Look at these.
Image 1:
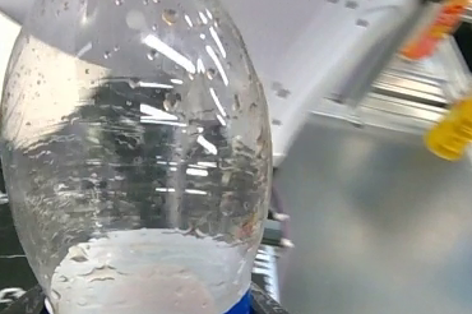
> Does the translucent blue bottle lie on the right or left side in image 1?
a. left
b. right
a
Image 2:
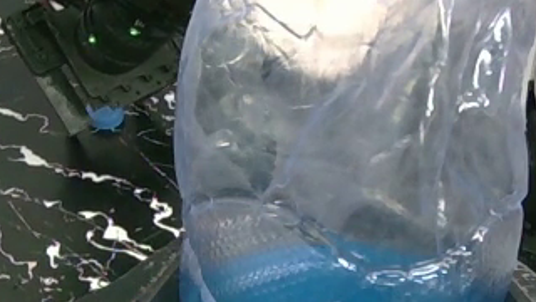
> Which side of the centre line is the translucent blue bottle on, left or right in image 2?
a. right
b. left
a
